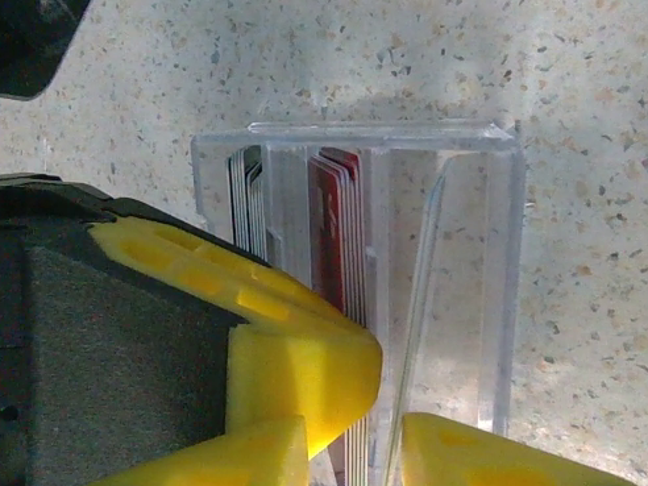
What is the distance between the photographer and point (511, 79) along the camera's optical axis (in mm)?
142

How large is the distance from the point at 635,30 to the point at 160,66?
175 millimetres

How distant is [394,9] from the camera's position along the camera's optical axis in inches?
6.18

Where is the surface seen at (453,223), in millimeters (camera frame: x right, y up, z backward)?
(40, 6, -158)

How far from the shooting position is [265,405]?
87 millimetres

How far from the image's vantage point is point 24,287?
0.266ft

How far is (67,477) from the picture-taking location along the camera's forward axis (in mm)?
86

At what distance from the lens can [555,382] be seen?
0.153 meters

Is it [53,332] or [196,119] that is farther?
[196,119]

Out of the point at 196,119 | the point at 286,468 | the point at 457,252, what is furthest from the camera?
the point at 196,119

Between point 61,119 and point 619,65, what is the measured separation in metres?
0.251

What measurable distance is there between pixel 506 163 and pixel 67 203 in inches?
4.43

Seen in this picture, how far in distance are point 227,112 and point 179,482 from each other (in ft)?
0.519

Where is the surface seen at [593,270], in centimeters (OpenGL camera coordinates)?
(7.5, -0.8, -14.0)

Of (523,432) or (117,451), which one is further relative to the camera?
(523,432)

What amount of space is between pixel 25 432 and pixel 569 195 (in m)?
0.136

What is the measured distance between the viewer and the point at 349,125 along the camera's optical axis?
0.172 m

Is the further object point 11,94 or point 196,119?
point 196,119

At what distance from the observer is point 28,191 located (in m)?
0.104

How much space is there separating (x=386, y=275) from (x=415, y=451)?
9.3 cm

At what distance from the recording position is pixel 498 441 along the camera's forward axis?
7.5cm

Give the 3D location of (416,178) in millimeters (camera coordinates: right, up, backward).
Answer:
(29, 20, -161)

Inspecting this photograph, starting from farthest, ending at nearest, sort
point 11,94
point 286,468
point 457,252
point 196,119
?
point 196,119 → point 457,252 → point 11,94 → point 286,468
